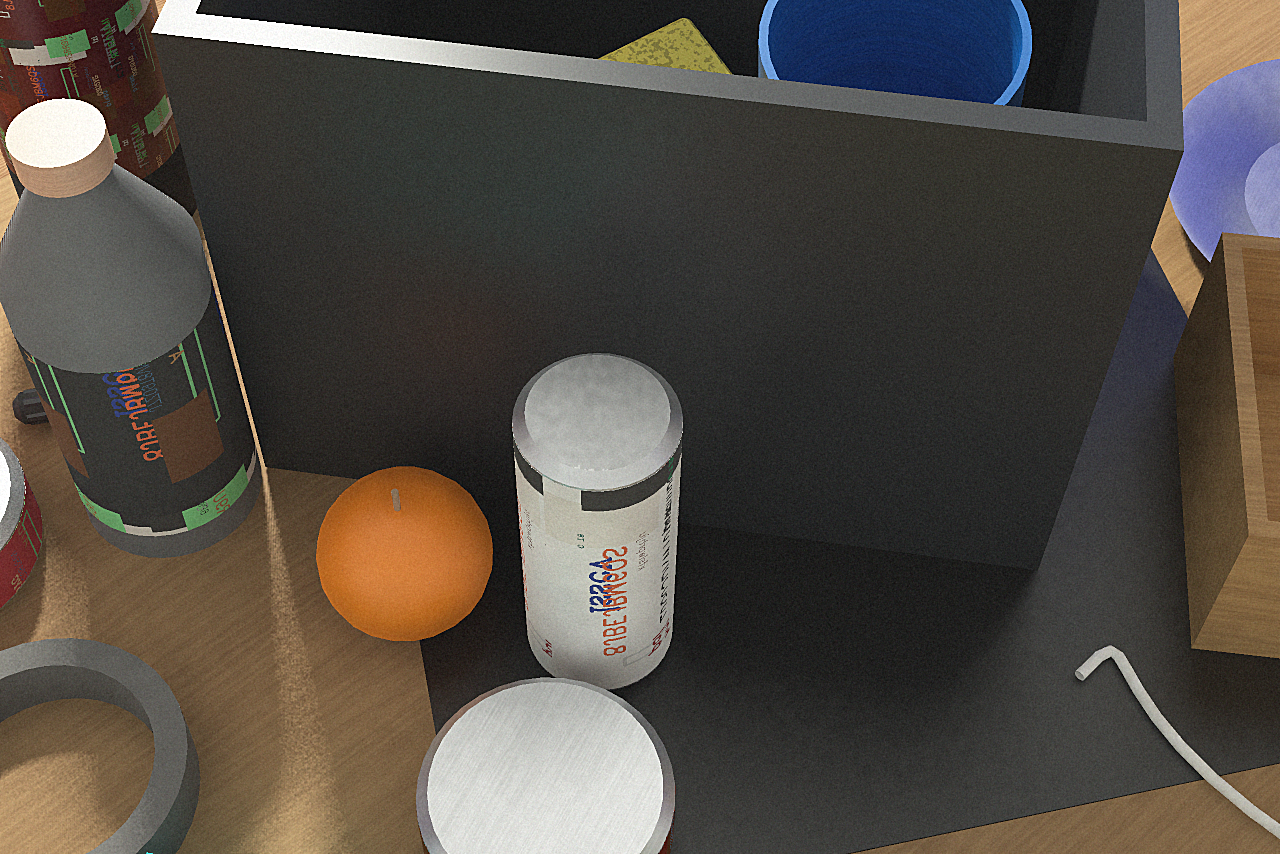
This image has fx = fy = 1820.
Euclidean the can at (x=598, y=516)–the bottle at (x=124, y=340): 16.6cm
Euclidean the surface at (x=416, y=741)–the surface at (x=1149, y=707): 26.1cm
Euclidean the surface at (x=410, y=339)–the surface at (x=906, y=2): 20.8cm
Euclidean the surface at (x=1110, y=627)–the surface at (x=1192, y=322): 13.4cm
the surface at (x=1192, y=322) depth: 72.4cm
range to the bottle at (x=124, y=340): 58.9cm
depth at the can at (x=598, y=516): 56.2cm
